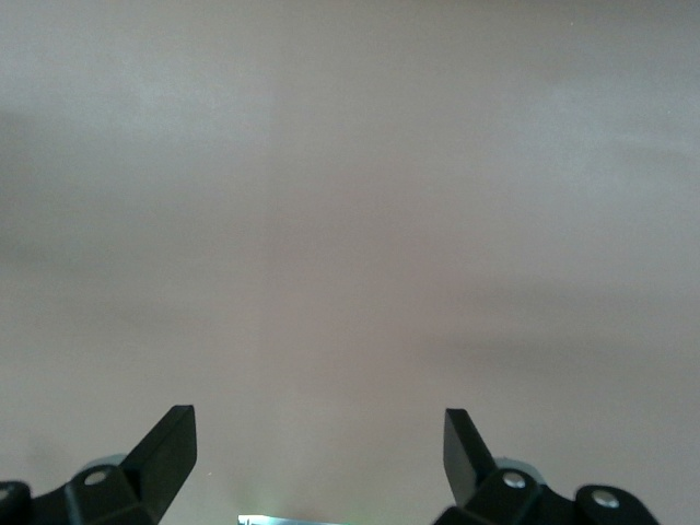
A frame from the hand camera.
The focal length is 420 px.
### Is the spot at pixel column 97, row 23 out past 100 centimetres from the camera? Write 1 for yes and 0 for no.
0

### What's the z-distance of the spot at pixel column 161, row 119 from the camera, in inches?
21.7 inches

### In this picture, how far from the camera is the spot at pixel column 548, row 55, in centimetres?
52.6 centimetres

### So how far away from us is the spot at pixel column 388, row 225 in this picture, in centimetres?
57.5 centimetres

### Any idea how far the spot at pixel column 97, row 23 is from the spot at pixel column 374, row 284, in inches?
19.2 inches

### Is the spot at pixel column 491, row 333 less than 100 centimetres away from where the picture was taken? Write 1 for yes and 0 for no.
1

